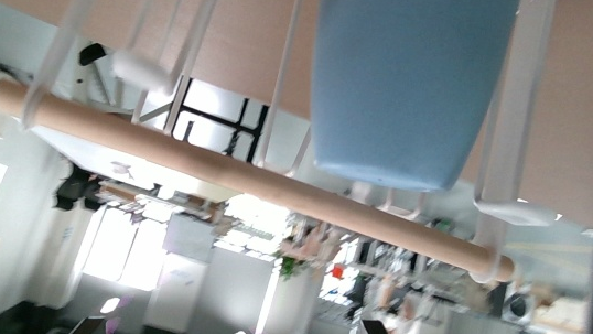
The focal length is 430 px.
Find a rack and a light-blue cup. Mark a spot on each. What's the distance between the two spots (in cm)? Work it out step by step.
Rack: at (212, 2), depth ≈ 21.1 cm
Light-blue cup: at (419, 41), depth ≈ 16.0 cm
Offset across the image ≈ 9.1 cm
Depth offset = 21.1 − 16.0 = 5.1 cm
Straight-line distance = √(offset across the image² + depth offset²) = √(9.1² + 5.1²) = 10.4 cm
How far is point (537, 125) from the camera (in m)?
0.419
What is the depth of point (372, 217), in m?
0.197
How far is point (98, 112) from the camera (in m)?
0.174
